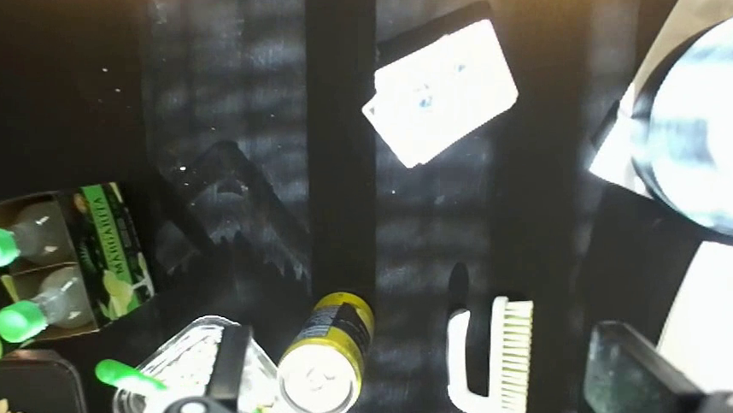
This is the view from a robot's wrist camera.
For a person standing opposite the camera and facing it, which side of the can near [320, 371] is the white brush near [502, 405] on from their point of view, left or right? left
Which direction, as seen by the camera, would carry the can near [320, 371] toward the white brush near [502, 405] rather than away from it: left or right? right
